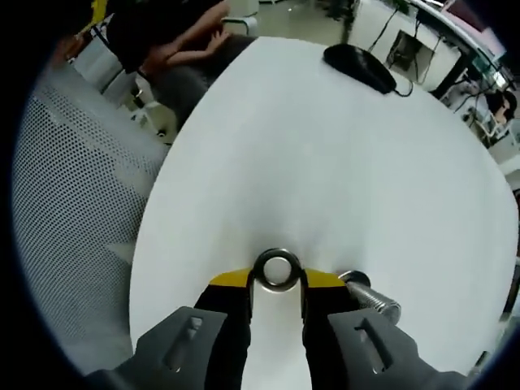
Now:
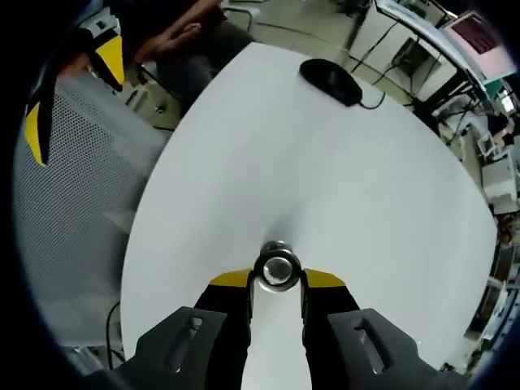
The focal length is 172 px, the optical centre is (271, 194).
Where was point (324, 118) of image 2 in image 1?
[366, 107]
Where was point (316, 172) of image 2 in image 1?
[376, 173]
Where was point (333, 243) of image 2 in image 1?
[405, 260]
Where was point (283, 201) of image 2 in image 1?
[346, 217]
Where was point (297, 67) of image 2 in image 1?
[320, 55]
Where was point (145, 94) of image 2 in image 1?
[144, 118]
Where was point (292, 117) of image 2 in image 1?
[330, 107]
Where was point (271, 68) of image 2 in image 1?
[289, 58]
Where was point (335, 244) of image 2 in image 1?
[408, 261]
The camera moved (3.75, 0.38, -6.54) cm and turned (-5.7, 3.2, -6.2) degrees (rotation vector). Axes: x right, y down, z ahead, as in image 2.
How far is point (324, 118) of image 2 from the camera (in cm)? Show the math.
Match in image 1: (366, 107)
Lens distortion: too large to triangulate
Estimated depth ≈ 22.2 cm
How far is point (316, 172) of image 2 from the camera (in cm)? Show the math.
Match in image 1: (376, 173)
Lens distortion: too large to triangulate
Estimated depth ≈ 20.9 cm
